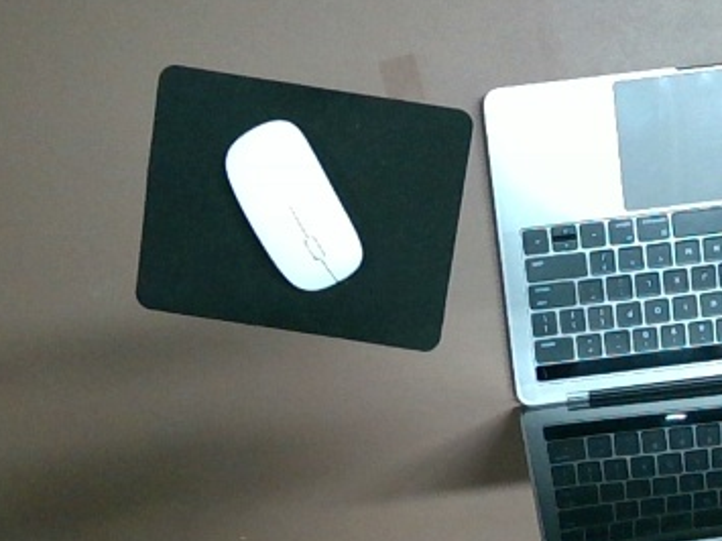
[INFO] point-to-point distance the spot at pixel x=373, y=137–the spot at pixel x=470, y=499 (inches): 10.1
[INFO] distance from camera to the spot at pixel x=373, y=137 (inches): 20.5
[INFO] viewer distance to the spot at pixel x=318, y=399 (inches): 21.5
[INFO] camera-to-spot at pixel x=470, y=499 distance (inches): 21.3
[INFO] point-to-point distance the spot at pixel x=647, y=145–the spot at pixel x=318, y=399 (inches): 10.9
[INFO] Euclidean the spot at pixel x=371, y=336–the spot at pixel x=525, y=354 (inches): 4.1
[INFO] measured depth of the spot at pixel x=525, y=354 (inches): 20.4
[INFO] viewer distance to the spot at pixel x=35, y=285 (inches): 22.1
